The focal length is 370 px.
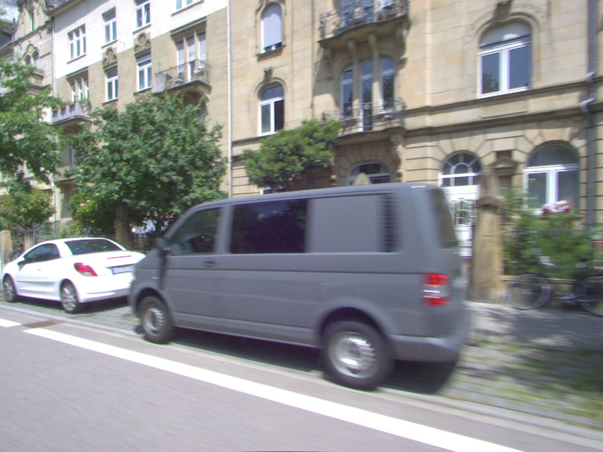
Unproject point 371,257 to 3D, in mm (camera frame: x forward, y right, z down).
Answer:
(3533, 658, 289)

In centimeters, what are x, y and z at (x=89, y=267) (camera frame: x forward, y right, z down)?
(692, -408, 76)

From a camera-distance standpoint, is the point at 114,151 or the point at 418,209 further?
the point at 114,151

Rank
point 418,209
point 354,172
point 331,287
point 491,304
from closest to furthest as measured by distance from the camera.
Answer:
point 418,209
point 331,287
point 491,304
point 354,172

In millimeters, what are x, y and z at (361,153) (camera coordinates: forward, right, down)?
(14399, 2274, -2672)

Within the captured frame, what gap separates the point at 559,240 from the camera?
7.36 metres

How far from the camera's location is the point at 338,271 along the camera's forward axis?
367 centimetres

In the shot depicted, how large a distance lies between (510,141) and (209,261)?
443 inches

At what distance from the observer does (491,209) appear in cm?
711

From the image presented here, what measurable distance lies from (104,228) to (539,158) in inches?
627

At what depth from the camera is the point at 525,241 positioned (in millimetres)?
7506

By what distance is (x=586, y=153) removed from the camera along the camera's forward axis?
11.2m

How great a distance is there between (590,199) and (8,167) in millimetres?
16700

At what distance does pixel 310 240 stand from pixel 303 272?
13.1 inches

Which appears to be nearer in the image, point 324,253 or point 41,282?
point 324,253

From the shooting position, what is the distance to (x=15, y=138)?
387 inches

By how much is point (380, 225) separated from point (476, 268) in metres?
4.48

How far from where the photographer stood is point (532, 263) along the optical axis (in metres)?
7.57

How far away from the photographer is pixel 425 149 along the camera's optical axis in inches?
521

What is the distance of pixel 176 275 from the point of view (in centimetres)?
483

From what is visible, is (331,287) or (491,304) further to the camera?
(491,304)

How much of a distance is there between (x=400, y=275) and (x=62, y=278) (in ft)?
21.8

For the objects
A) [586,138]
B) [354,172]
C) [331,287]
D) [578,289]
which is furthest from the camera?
[354,172]
